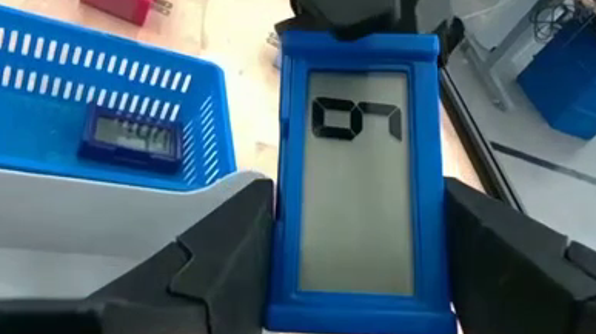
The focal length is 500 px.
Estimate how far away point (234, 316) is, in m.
0.070
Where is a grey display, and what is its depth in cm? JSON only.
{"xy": [356, 203], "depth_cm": 9.4}
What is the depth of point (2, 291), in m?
0.223
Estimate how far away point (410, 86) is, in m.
0.102
